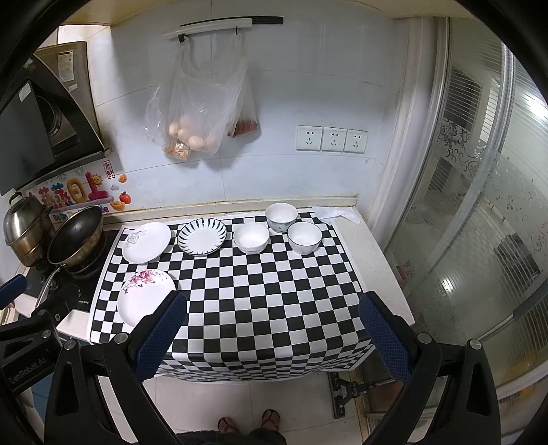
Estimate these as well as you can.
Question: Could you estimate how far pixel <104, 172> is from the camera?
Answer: 59.6 centimetres

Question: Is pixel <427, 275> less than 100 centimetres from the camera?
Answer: Yes

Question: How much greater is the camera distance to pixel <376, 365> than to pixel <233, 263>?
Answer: 14.9 centimetres

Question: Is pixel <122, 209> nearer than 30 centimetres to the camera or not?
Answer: No

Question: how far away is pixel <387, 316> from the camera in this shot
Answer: 8.3 centimetres

